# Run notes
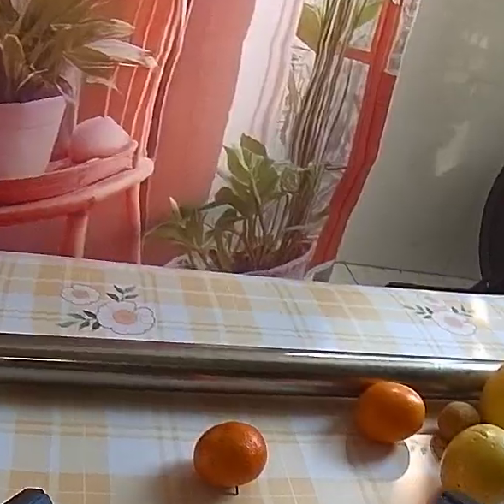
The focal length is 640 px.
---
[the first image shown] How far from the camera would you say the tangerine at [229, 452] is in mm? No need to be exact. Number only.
298
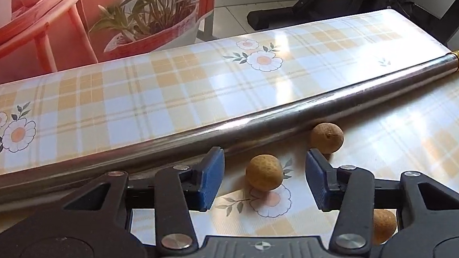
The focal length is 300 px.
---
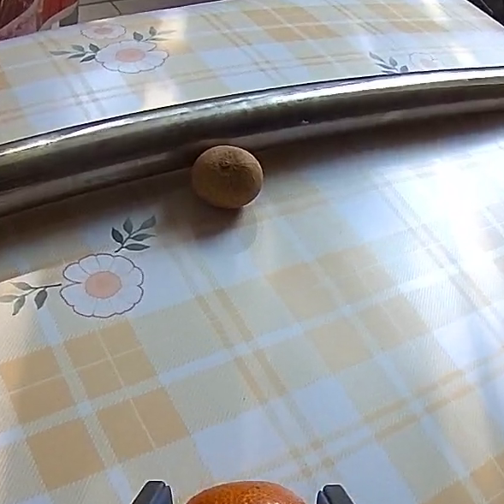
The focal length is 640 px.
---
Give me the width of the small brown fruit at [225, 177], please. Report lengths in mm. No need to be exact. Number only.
28
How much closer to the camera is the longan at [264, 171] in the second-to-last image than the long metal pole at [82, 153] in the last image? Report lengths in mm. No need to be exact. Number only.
35
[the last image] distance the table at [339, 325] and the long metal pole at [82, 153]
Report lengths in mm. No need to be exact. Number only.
117
